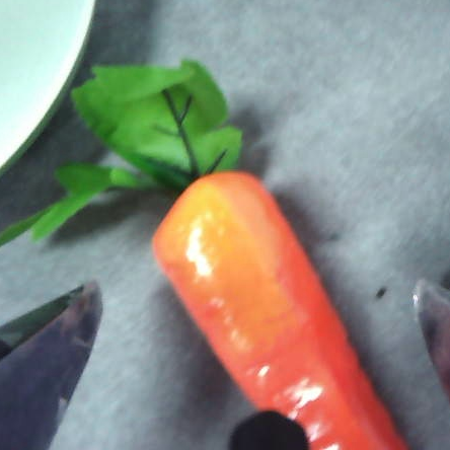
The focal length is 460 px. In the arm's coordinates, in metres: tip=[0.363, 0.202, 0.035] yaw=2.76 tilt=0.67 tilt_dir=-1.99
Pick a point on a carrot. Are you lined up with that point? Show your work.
Carrot: at (266, 309)
Spot straight below the gripper: (262, 293)
Gap right in the picture: about 0.001 m
Gap up in the picture: about -0.005 m
Picture right, in the arm's axes = (cos(yaw), sin(yaw)) = (cos(2.76), sin(2.76)) = (-0.928, 0.372)
Picture up, in the arm's axes = (-sin(yaw), cos(yaw)) = (-0.372, -0.928)
Move = gap right * picture right + gap up * picture up = 0.001 * (-0.928, 0.372) + (-0.005) * (-0.372, -0.928) = (0.001, 0.005) m
New position = tip + move = (0.363, 0.202) + (0.001, 0.005) = (0.364, 0.207) m
Length of the move = sqrt(0.001^2 + 0.005^2) = 0.005 m
Lined up (within 0.02 m)? 0.005 < 0.02, so yes
